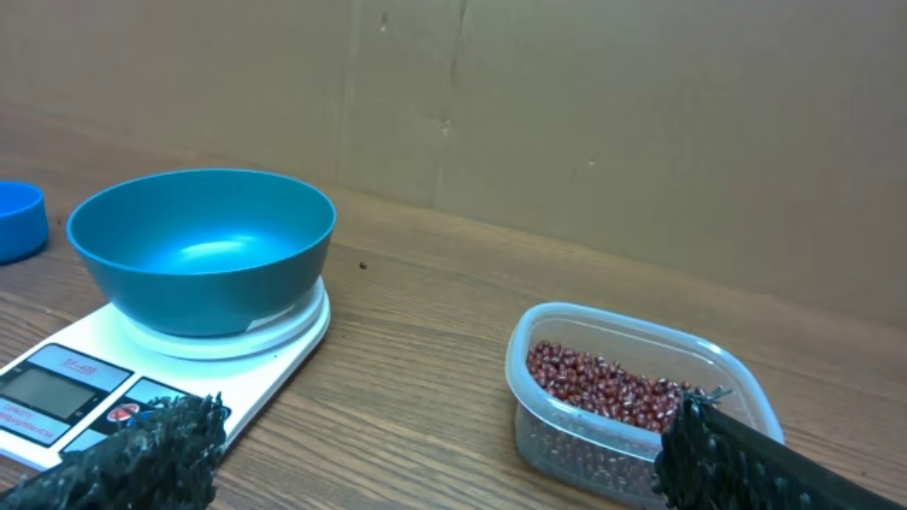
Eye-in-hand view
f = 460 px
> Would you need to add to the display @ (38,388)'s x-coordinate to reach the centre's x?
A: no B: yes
B: yes
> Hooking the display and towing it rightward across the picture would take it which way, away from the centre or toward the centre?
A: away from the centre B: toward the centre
B: toward the centre
